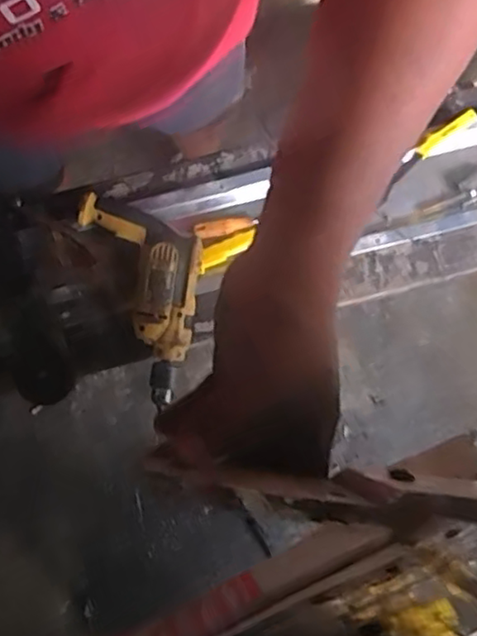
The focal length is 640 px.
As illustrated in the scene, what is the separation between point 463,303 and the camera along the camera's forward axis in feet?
4.77

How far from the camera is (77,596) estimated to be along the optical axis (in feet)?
4.13

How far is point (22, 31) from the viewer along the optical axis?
0.958 ft

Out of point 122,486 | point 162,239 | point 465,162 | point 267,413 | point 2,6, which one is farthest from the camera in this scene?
point 122,486

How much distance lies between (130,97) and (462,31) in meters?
0.22

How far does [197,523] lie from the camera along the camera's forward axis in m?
1.35

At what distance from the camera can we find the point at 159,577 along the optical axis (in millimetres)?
1282

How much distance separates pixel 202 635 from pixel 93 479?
0.93m

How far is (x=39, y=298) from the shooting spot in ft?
2.81

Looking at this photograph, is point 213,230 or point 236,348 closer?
point 236,348

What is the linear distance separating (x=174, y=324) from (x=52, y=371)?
0.17 metres

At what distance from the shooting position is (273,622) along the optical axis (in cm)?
39.3

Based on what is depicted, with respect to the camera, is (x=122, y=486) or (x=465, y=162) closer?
(x=465, y=162)

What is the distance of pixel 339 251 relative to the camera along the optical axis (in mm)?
351

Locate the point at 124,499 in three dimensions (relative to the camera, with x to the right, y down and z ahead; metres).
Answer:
(-0.240, 0.374, 1.313)

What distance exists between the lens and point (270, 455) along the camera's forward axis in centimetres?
36.5

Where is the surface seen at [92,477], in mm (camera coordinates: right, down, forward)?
(-308, 331, 1314)

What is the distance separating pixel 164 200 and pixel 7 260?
0.24 m

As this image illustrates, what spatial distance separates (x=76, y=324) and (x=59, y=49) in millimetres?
591

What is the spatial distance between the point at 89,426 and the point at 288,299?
1052 mm

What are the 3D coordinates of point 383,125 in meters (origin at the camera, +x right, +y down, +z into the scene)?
(0.073, -0.100, 0.338)

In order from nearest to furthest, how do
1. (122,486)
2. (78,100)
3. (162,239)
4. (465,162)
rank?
(78,100) < (162,239) < (465,162) < (122,486)

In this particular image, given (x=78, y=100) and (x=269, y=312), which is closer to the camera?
(x=269, y=312)
